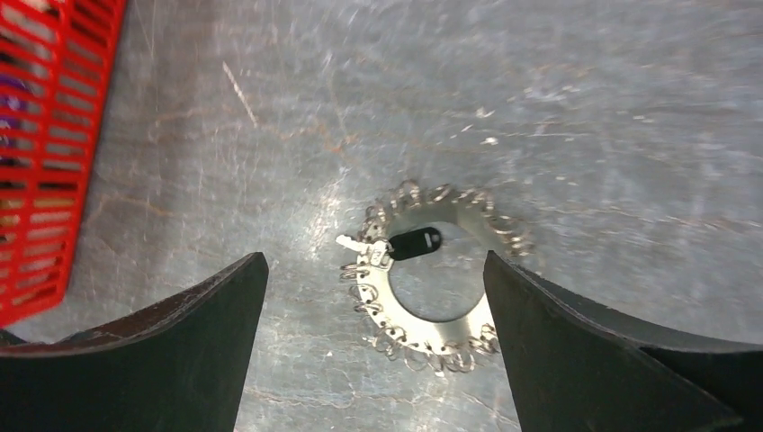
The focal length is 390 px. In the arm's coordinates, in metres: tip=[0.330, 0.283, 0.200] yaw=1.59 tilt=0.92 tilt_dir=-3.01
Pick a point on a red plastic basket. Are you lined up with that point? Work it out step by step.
Red plastic basket: pixel (59, 40)
Going straight down, the gripper lands at: (407, 243)
Offset right in the image ≈ -0.275 m
Offset up in the image ≈ 0.166 m
Image right, in the arm's axes = (cos(yaw), sin(yaw)) = (cos(1.59), sin(1.59)) = (-0.019, 1.000)
Image up, in the arm's axes = (-sin(yaw), cos(yaw)) = (-1.000, -0.019)
Move = offset right · image right + offset up · image up = -0.275 · (-0.019, 1.000) + 0.166 · (-1.000, -0.019) = (-0.161, -0.278) m
Target = tip + move = (0.330, 0.283) + (-0.161, -0.278) = (0.169, 0.005) m
Distance to move = √((-0.161)² + (-0.278)²) = 0.321 m
Lined up (within 0.02 m)? 0.321 ≥ 0.02, so no
